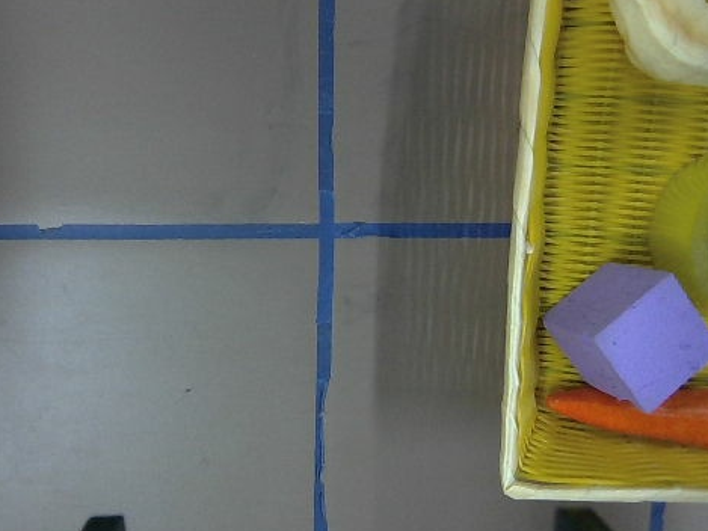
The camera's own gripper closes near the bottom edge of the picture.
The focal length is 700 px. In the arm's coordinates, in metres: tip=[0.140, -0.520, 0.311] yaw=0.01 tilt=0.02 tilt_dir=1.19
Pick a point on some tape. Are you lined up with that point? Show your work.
Tape: at (695, 205)
Spot straight below the gripper: (302, 322)
Gap right in the image ≈ 0.234 m
Gap up in the image ≈ 0.071 m
Image right, in the arm's axes = (cos(yaw), sin(yaw)) = (cos(0.01), sin(0.01)) = (1.000, 0.010)
Image up, in the arm's axes = (-sin(yaw), cos(yaw)) = (-0.010, 1.000)
Move = gap right × image right + gap up × image up = 0.234 × (1.000, 0.010) + 0.071 × (-0.010, 1.000) = (0.233, 0.073) m
New position = tip + move = (0.140, -0.520) + (0.233, 0.073) = (0.373, -0.447) m
Length of the move = √(0.233² + 0.073²) = 0.244 m
Lined up (within 0.02 m)? 0.244 ≥ 0.02, so no
